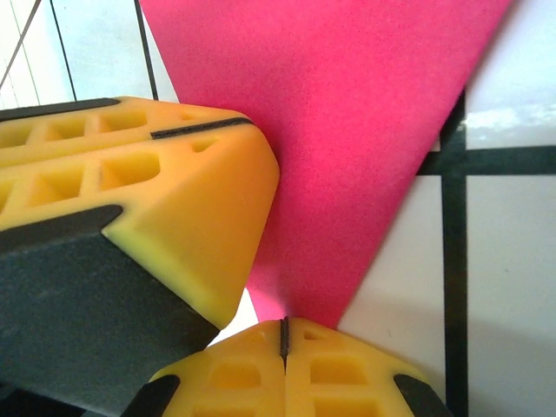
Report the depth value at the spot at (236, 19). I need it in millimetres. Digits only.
78
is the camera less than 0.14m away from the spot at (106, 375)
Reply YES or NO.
YES
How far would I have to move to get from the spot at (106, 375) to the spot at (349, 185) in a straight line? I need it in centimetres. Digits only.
5.9
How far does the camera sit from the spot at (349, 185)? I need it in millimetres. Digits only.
67
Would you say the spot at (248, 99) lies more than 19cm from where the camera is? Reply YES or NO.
NO
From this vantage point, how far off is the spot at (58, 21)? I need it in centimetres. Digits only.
17.9
